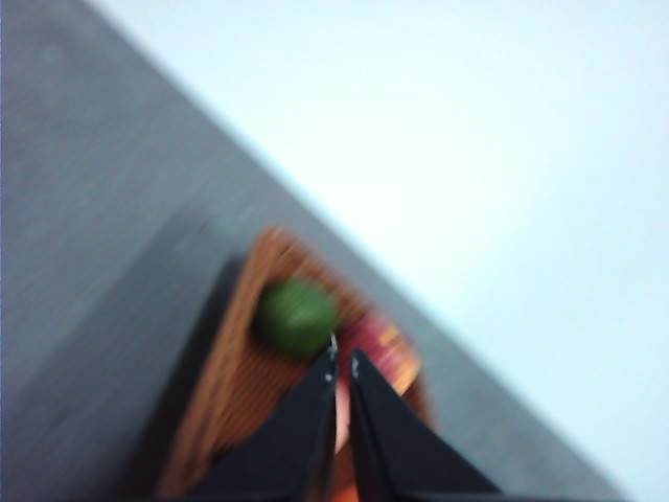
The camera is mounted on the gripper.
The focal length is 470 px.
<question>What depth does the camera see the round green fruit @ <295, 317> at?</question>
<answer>roughly 0.350 meters</answer>
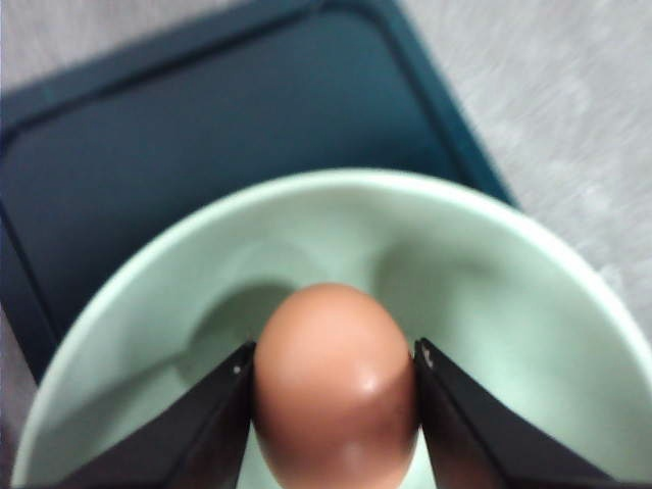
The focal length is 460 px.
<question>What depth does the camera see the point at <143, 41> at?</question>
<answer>roughly 0.159 meters</answer>
